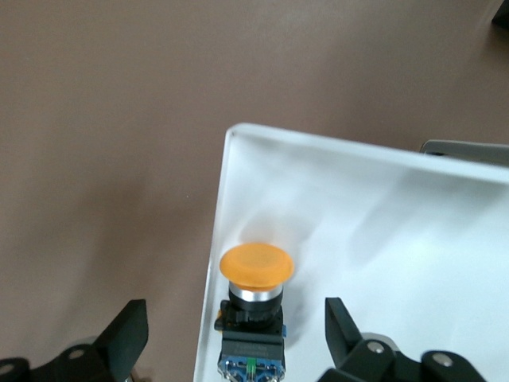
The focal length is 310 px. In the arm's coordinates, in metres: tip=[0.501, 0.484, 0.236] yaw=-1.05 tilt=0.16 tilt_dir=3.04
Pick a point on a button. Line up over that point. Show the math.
Button: at (252, 311)
Going straight down, the gripper lands at: (238, 296)
Error right in the picture ≈ 0.008 m
Error up in the picture ≈ -0.009 m
Picture right, in the arm's axes = (cos(yaw), sin(yaw)) = (cos(-1.05), sin(-1.05)) = (0.498, -0.867)
Picture up, in the arm's axes = (-sin(yaw), cos(yaw)) = (0.867, 0.498)
Move = error right × picture right + error up × picture up = 0.008 × (0.498, -0.867) + (-0.009) × (0.867, 0.498) = (-0.004, -0.011) m
Target = tip + move = (0.501, 0.484) + (-0.004, -0.011) = (0.497, 0.473) m
Distance to move = √((-0.004)² + (-0.011)²) = 0.012 m
Lined up to begin with (within 0.02 m)? 0.012 < 0.02, so yes
